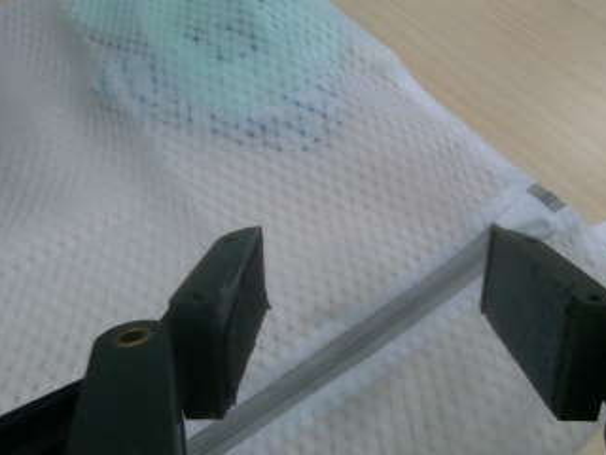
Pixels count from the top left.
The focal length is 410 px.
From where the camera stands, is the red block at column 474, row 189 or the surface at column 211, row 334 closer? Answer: can't see any red block
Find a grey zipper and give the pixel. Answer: column 381, row 321
